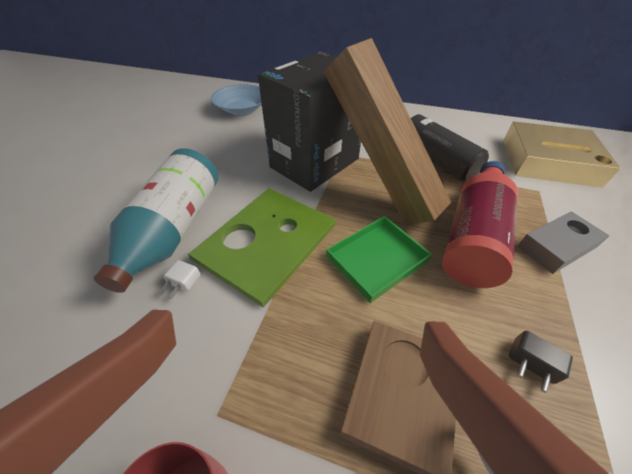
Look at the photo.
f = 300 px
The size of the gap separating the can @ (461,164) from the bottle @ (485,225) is 0.6 centimeters.
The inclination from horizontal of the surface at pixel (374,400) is 0°.
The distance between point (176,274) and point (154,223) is 5.8 centimeters.
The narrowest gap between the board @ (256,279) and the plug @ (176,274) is 0.9 centimeters.
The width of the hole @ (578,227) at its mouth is 2.4 centimeters.
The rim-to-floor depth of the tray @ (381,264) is 1.2 centimeters.
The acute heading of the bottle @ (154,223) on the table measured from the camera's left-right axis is 80°.
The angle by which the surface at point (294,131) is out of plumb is 0°.
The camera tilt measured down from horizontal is 48°.
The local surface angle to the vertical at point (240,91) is 47°.
